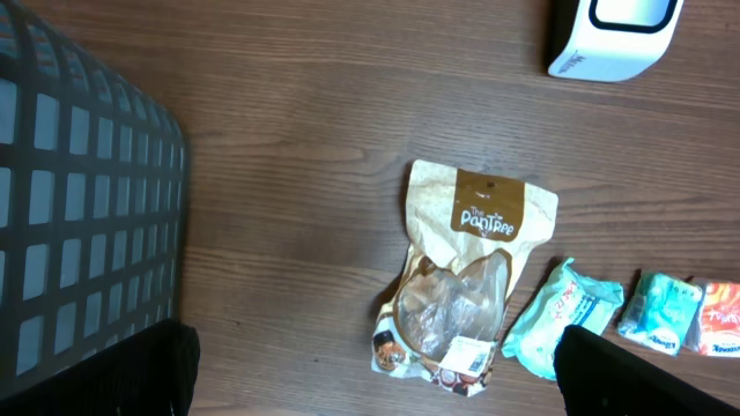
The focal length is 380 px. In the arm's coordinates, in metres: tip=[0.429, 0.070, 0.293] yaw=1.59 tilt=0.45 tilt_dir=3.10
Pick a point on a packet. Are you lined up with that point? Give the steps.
Packet: pixel (479, 215)
Spot straight below the gripper: (361, 239)
Gap right in the image ≈ 0.109 m
Gap up in the image ≈ 0.027 m
Image right, in the arm's axes = (cos(yaw), sin(yaw)) = (cos(1.59), sin(1.59)) = (-0.019, 1.000)
Image up, in the arm's axes = (-sin(yaw), cos(yaw)) = (-1.000, -0.019)
Move = gap right × image right + gap up × image up = 0.109 × (-0.019, 1.000) + 0.027 × (-1.000, -0.019) = (-0.029, 0.108) m
Goal = tip + move = (0.429, 0.070) + (-0.029, 0.108) = (0.400, 0.178) m
Distance to move = √((-0.029)² + 0.108²) = 0.112 m
Lined up (within 0.02 m)? 0.112 ≥ 0.02, so no
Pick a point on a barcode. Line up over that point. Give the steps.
Barcode: pixel (476, 368)
Spot straight below the gripper: (361, 239)
Gap right in the image ≈ 0.116 m
Gap up in the image ≈ -0.126 m
Image right, in the arm's axes = (cos(yaw), sin(yaw)) = (cos(1.59), sin(1.59)) = (-0.019, 1.000)
Image up, in the arm's axes = (-sin(yaw), cos(yaw)) = (-1.000, -0.019)
Move = gap right × image right + gap up × image up = 0.116 × (-0.019, 1.000) + (-0.126) × (-1.000, -0.019) = (0.124, 0.118) m
Goal = tip + move = (0.429, 0.070) + (0.124, 0.118) = (0.553, 0.188) m
Distance to move = √(0.124² + 0.118²) = 0.171 m
Lined up before the move (within 0.02 m)? 0.171 ≥ 0.02, so no
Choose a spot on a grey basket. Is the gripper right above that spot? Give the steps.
Grey basket: pixel (94, 150)
Spot straight below the gripper: (361, 239)
Gap right in the image ≈ -0.157 m
Gap up in the image ≈ 0.066 m
Image right, in the arm's axes = (cos(yaw), sin(yaw)) = (cos(1.59), sin(1.59)) = (-0.019, 1.000)
Image up, in the arm's axes = (-sin(yaw), cos(yaw)) = (-1.000, -0.019)
Move = gap right × image right + gap up × image up = -0.157 × (-0.019, 1.000) + 0.066 × (-1.000, -0.019) = (-0.063, -0.158) m
Goal = tip + move = (0.429, 0.070) + (-0.063, -0.158) = (0.366, -0.088) m
Distance to move = √((-0.063)² + (-0.158)²) = 0.170 m
Lined up (within 0.02 m)? 0.170 ≥ 0.02, so no
